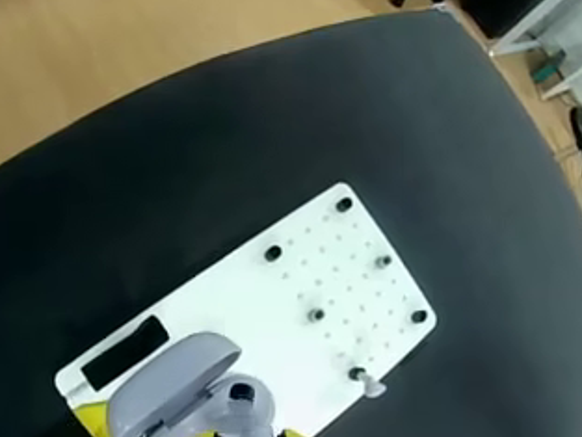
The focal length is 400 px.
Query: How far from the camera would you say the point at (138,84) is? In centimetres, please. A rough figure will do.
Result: 119
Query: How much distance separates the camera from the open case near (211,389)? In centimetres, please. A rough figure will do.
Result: 10
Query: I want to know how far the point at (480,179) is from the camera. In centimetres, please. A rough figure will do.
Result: 43
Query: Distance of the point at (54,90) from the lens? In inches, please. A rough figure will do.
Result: 44
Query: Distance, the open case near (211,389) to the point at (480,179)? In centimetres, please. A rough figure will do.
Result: 42
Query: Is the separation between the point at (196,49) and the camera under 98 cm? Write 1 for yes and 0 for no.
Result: 0
